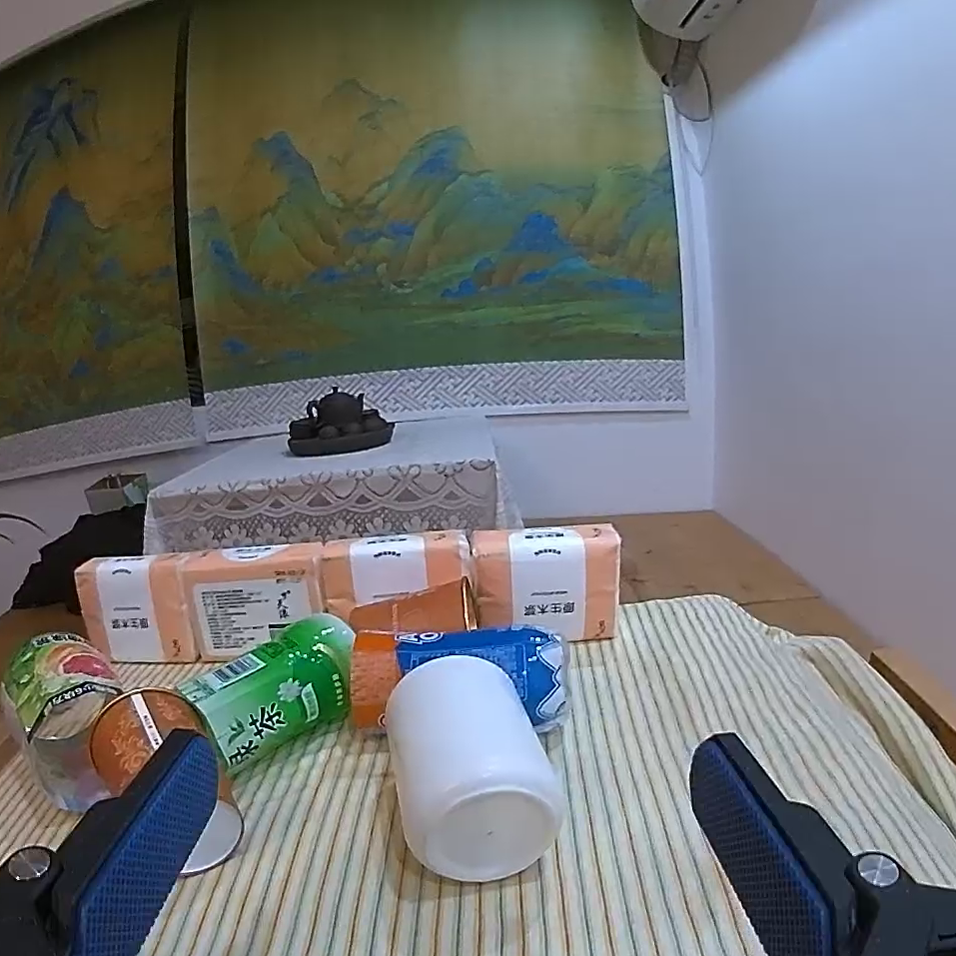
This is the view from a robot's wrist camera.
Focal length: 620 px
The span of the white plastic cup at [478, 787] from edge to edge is 3 in.
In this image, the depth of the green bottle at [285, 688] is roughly 14 in.
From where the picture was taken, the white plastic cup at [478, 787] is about 9 in away.
